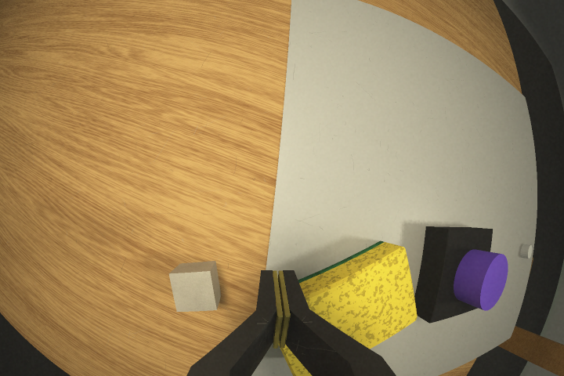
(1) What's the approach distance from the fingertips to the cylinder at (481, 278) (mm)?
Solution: 15 millimetres
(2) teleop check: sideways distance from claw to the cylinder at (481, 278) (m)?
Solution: Right by 0.167 metres
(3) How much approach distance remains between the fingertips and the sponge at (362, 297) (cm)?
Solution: 3.6 centimetres
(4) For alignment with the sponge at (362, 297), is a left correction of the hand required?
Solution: Nope
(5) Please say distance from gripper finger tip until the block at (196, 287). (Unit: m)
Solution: 0.074 metres
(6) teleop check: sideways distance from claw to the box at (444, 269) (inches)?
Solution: Right by 5.8 inches
